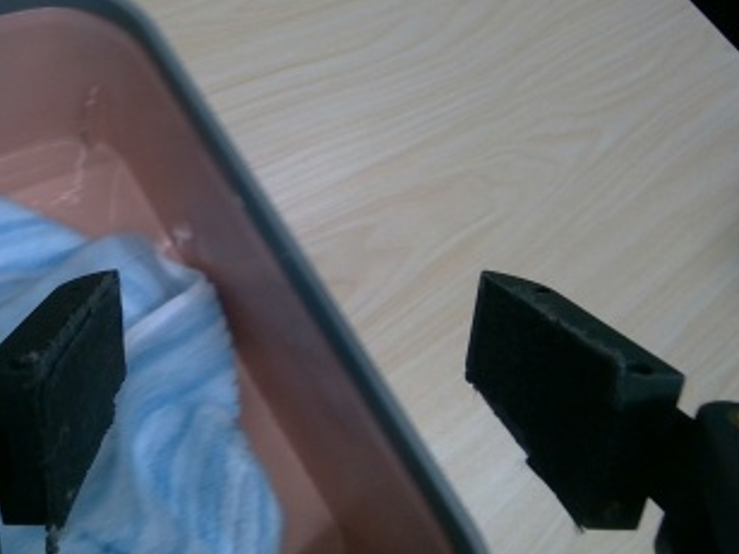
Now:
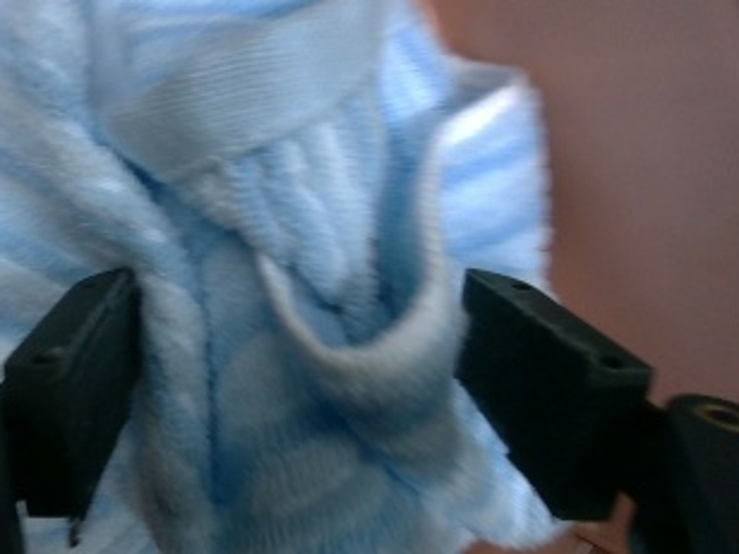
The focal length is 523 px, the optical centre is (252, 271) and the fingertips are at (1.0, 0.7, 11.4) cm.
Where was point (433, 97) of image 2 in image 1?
[136, 307]
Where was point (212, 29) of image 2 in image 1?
[1, 286]
